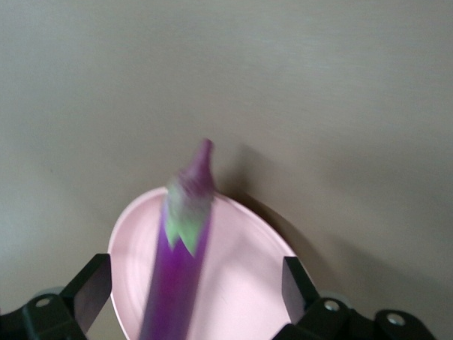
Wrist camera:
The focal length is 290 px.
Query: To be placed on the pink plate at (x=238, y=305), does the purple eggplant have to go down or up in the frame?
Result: down
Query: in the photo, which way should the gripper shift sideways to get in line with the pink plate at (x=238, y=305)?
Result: right
